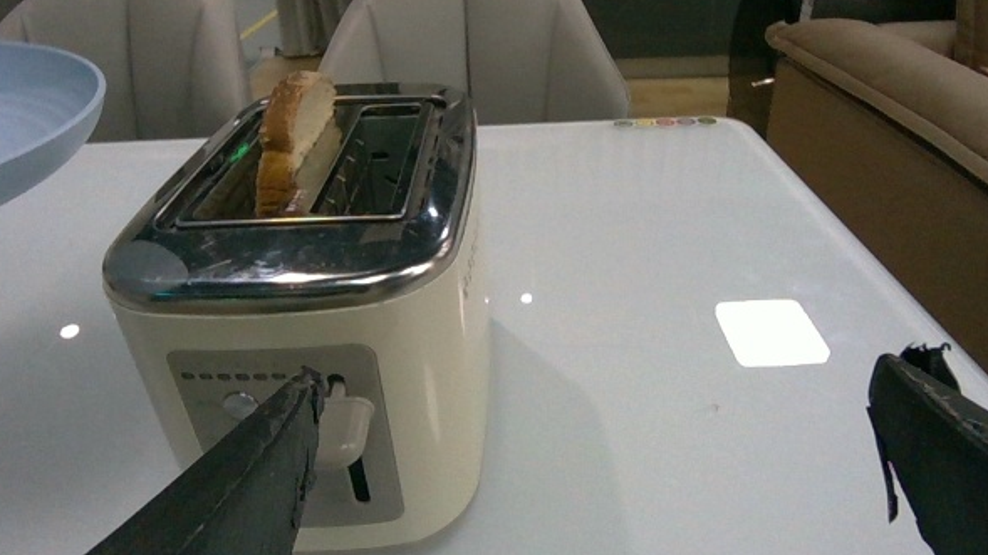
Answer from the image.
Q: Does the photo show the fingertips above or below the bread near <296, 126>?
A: below
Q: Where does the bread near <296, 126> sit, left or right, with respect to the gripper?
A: left
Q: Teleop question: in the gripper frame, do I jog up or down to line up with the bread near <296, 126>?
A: down
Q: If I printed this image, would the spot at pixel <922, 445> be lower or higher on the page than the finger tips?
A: lower
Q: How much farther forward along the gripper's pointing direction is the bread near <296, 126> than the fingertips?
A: about 23.3 cm
